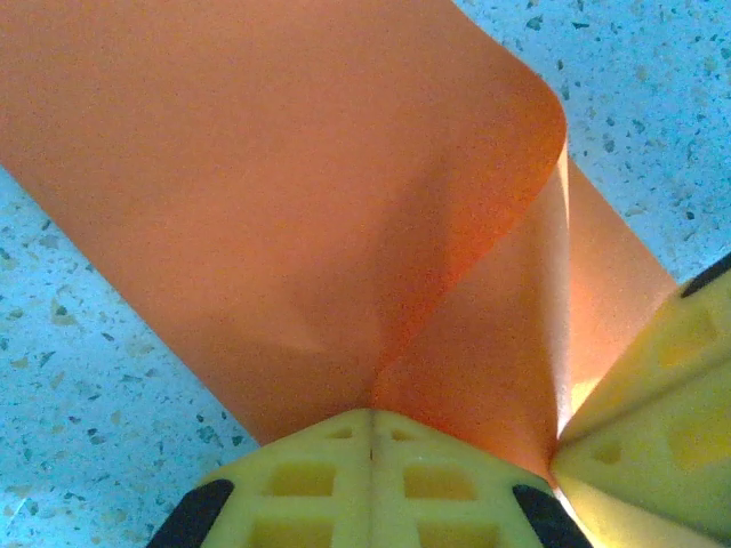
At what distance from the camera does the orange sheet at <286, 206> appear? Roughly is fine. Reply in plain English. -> From where the picture was taken, the orange sheet at <286, 206> is about 0.09 meters away.
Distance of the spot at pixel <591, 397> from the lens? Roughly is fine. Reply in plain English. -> From the look of it, the spot at pixel <591, 397> is 0.08 meters from the camera.
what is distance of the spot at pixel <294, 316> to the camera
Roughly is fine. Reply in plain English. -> The depth of the spot at pixel <294, 316> is 0.09 meters.
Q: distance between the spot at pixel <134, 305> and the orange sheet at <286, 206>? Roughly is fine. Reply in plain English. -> Measured in 3D, the distance from the spot at pixel <134, 305> to the orange sheet at <286, 206> is 0.04 meters.
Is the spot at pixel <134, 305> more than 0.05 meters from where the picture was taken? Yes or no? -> yes
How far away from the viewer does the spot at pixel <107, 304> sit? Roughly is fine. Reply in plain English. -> The spot at pixel <107, 304> appears at a camera distance of 0.09 meters.
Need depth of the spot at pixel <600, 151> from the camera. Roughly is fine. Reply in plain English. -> The picture puts the spot at pixel <600, 151> at a depth of 0.11 meters.
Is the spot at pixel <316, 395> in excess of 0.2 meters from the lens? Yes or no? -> no
